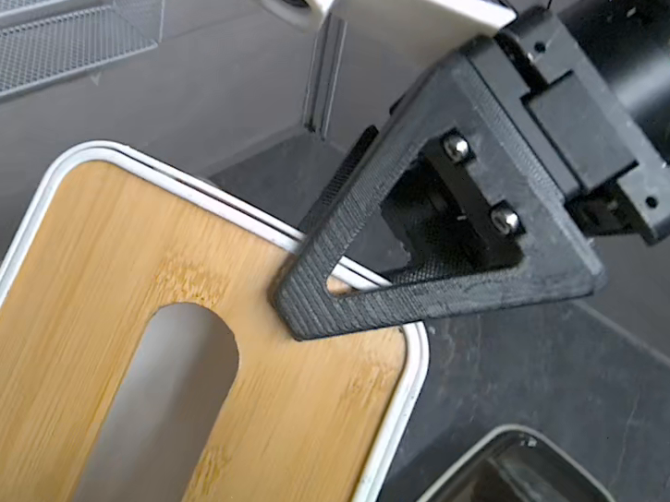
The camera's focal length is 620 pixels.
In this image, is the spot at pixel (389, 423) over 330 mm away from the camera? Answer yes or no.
No
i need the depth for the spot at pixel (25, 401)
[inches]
Looks like 6.9 in.
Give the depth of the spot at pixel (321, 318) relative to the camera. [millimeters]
178 mm, roughly.
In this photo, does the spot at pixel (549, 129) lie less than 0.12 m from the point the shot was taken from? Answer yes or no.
No
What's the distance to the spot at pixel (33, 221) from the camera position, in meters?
Somewhere near 0.176 m.
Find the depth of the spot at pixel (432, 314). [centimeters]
Its depth is about 18.0 cm.
